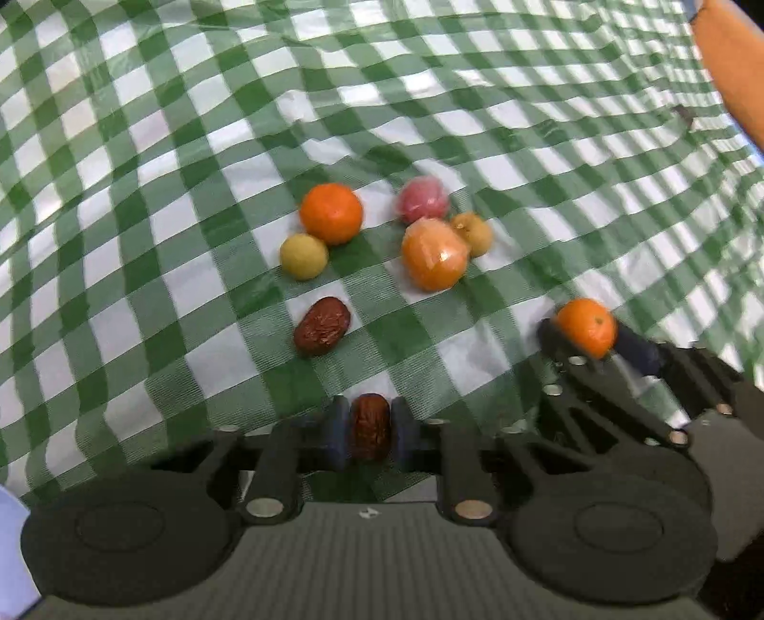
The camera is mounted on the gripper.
Operator: In a photo editor, should I drag the wrapped red fruit near column 423, row 199 left or right to bring it horizontally closer to the yellow-green round fruit near column 303, row 256? Answer in JSON.
Robot: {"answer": "left"}
Operator: Suppose both were swapped for identical balls at the same spots. Which ball would appear tinier, the dark red date or the yellow fruit near column 473, row 232? Answer in JSON.
Robot: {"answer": "the yellow fruit"}
Operator: In a y-up frame laid over the photo, is the y component of the offset vector from the yellow fruit near column 473, row 232 toward the dark red date positive or negative? Answer in JSON.
Robot: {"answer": "negative"}
Operator: Which of the yellow fruit near column 473, row 232 or the yellow-green round fruit near column 303, row 256 would a right-to-left scan of the image pass over first? Answer in JSON.
Robot: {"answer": "the yellow fruit"}
Operator: Would an on-camera flash light the yellow fruit near column 473, row 232 more strongly than the dark red date? Answer in JSON.
Robot: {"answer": "no"}
